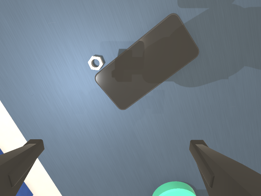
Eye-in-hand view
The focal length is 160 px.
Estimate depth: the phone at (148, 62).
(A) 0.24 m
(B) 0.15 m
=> (A)
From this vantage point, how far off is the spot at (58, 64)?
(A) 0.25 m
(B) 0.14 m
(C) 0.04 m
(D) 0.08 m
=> (A)
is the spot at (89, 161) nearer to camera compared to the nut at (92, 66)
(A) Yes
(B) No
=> (B)
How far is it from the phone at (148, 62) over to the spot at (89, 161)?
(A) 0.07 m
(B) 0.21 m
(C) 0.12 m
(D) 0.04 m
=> (B)
